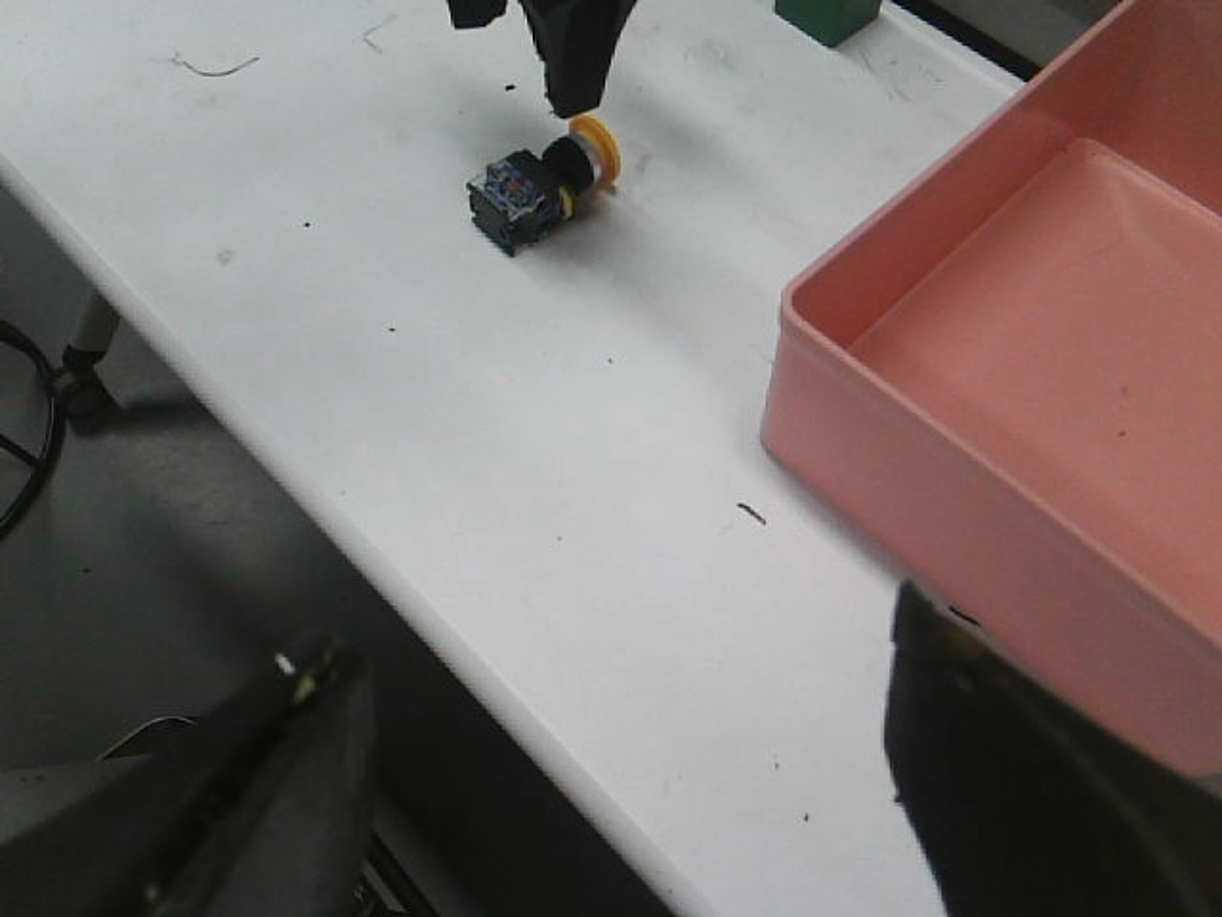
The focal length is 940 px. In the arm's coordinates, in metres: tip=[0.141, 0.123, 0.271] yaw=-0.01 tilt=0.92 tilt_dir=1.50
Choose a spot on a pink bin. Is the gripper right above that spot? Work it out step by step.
Pink bin: pixel (999, 371)
Spot straight below the gripper: (575, 914)
Offset right in the picture ~ 0.204 m
Offset up in the picture ~ 0.232 m
Picture right, in the arm's axes = (cos(yaw), sin(yaw)) = (cos(-0.01), sin(-0.01)) = (1.000, -0.010)
Picture up, in the arm's axes = (-sin(yaw), cos(yaw)) = (0.010, 1.000)
Move = offset right * picture right + offset up * picture up = 0.204 * (1.000, -0.010) + 0.232 * (0.010, 1.000) = (0.206, 0.230) m
Goal = tip + move = (0.141, 0.123) + (0.206, 0.230) = (0.347, 0.353) m
Length of the move = sqrt(0.206**2 + 0.230**2) = 0.309 m
Lined up (within 0.02 m)? 0.309 >= 0.02, so no
